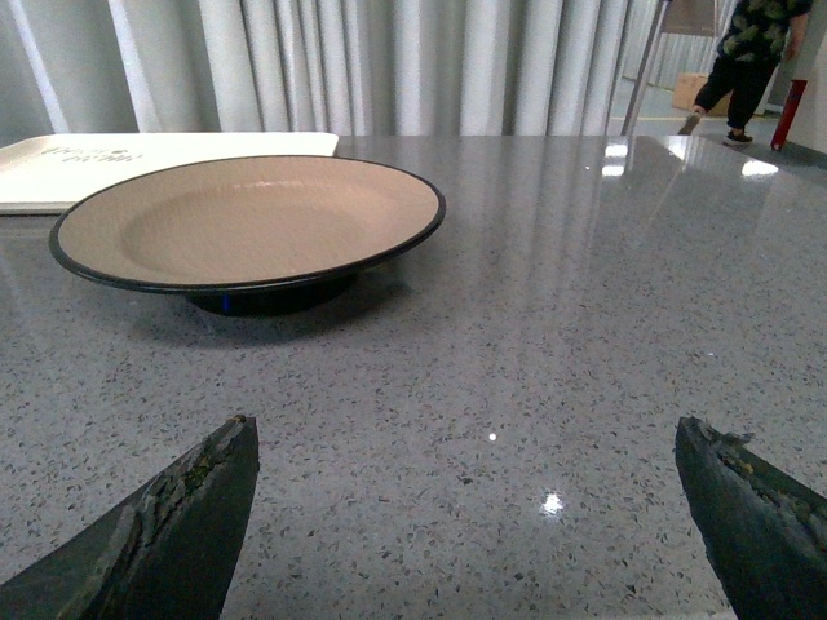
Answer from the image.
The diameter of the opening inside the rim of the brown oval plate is 20 centimetres.
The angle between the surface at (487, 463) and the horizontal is 0°.
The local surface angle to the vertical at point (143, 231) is 48°.
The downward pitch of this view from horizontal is 30°.
